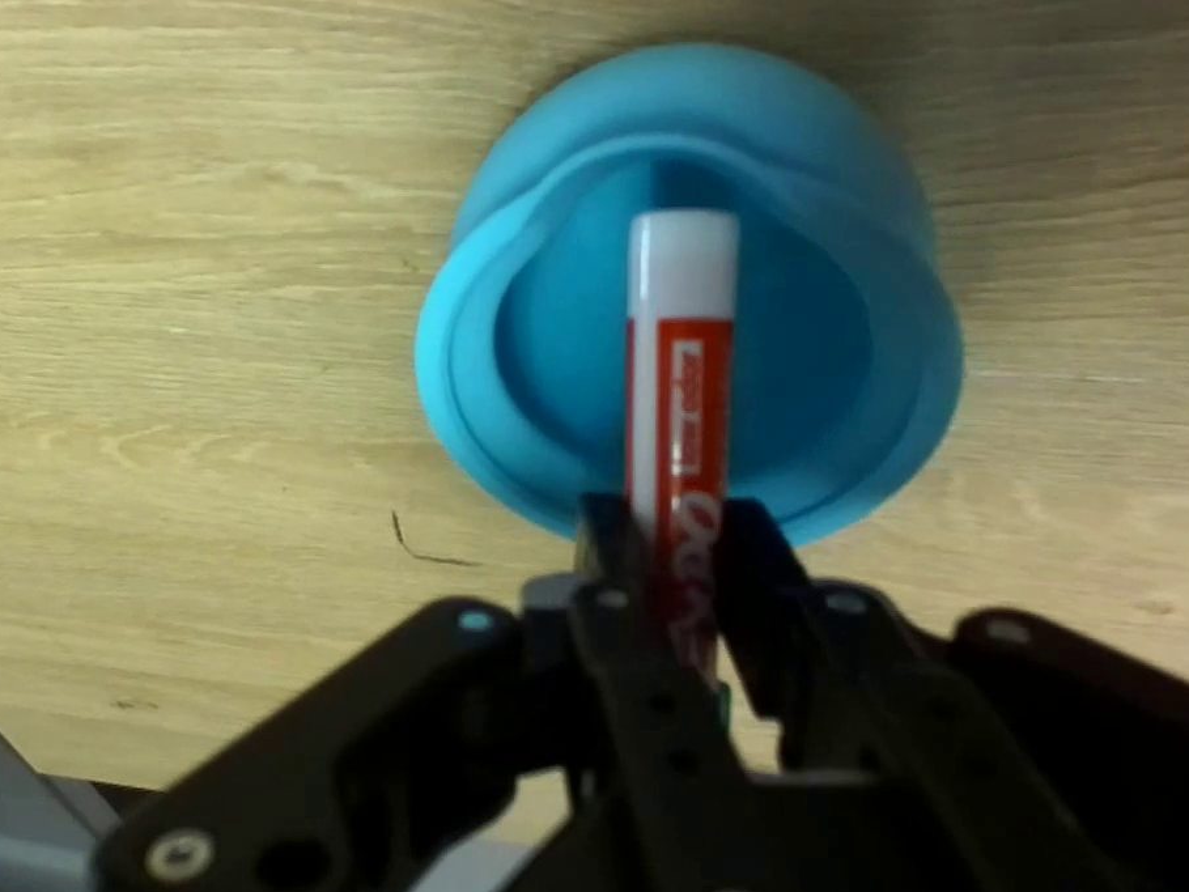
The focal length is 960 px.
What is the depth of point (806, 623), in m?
0.125
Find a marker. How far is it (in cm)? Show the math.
Position in the image: (684, 240)
Edges: (627, 445), (728, 450)
Apparent span = √((728 − 627)² + (450 − 445)²) = 101 px
True span ≈ 1.6 cm
Depth = focal length × true span ÷ apparent span = 960 × 1.6 ÷ 101 = 15.2 cm
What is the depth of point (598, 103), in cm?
16.4
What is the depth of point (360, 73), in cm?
22.2
